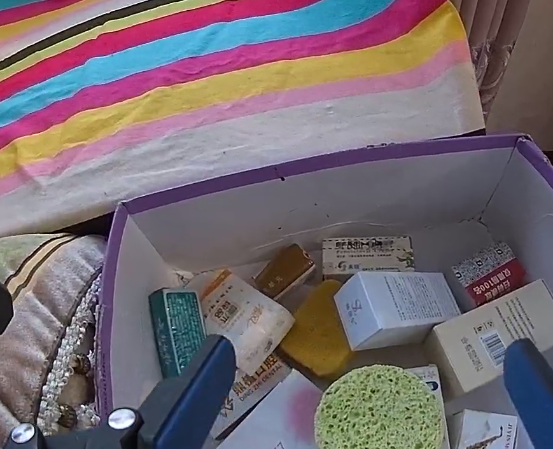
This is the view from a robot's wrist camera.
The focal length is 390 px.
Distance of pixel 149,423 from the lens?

7.7 centimeters

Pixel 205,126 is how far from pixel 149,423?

24.6 centimeters

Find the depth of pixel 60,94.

36.1 centimeters

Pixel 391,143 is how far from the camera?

26.0 centimeters

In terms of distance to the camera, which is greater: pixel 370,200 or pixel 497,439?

Pixel 370,200

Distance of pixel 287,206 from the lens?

28.3 centimeters

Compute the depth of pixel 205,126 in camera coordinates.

29.1 centimeters

